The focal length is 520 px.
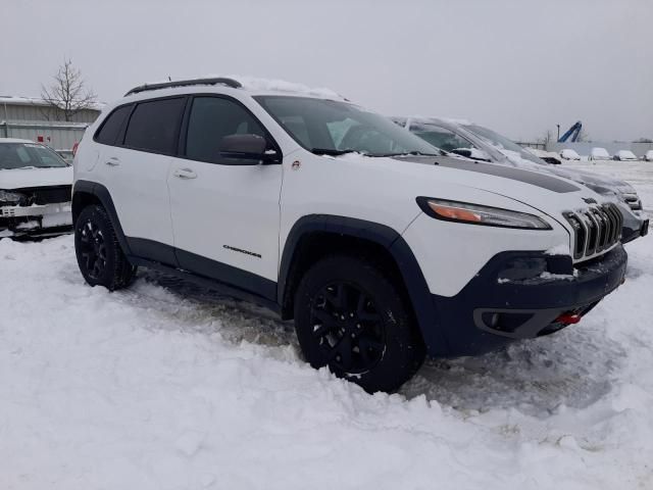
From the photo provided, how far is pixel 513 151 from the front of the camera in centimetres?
679

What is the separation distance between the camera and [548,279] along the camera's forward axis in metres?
2.46

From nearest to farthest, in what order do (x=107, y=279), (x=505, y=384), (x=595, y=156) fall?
(x=505, y=384) → (x=107, y=279) → (x=595, y=156)

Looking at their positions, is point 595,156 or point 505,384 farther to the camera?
point 595,156

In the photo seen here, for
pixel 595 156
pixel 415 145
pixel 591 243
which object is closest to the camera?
pixel 591 243

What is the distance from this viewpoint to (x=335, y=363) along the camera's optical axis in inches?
119

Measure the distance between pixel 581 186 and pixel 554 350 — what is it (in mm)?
1194

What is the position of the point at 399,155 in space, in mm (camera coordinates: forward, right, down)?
(3371, 470, -576)

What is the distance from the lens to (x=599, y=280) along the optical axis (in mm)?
2635

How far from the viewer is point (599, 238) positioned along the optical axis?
279cm

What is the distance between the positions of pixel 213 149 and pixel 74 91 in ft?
92.4

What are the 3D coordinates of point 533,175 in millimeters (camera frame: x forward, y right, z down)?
(3080, 1217, -412)

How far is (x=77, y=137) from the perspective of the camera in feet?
63.6

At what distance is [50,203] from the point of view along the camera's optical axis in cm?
673

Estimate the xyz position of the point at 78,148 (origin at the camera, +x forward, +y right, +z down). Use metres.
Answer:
(5.13, -2.44, -0.95)

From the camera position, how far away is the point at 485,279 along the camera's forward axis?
8.04 feet

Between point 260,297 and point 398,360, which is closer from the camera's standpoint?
point 398,360

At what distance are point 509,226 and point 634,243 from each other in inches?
220

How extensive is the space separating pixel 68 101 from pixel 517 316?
2951cm

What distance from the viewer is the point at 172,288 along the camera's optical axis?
16.3 feet

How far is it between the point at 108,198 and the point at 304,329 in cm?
244

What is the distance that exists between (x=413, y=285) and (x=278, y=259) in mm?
958
